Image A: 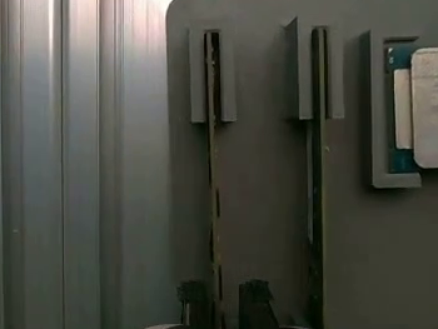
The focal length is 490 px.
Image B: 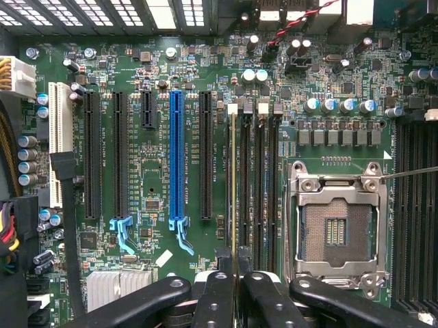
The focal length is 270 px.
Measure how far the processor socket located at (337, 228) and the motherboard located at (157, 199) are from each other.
13.3 cm
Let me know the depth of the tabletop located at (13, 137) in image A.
19.3 cm
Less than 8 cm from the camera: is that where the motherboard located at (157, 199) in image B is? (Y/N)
N
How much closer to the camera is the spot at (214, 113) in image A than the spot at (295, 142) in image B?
2.7 cm
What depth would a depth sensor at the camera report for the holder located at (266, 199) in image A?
19.1 cm
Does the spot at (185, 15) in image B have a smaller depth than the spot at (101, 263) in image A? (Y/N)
Y
